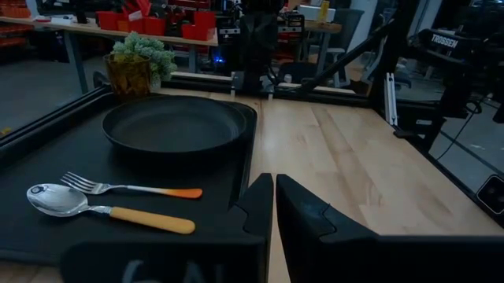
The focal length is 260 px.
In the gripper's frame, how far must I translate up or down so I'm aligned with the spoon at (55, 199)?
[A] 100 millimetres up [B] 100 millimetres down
B
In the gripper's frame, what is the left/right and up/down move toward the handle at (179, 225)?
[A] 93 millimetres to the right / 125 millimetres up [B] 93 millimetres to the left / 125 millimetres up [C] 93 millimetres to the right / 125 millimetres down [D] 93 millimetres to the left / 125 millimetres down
D
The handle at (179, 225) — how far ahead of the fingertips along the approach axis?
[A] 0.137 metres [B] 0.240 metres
A
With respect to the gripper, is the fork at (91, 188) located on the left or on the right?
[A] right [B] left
B
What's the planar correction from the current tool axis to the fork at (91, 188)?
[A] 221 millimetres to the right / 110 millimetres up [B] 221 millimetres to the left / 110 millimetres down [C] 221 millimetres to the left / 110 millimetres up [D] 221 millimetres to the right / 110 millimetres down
B
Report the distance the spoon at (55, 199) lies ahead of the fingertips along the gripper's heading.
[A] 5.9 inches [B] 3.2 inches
A
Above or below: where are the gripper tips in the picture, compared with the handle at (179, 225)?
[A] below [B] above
B
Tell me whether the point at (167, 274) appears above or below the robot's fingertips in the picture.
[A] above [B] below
B
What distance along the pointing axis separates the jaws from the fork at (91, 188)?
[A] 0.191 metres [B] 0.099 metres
A
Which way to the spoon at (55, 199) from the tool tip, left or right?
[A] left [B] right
A
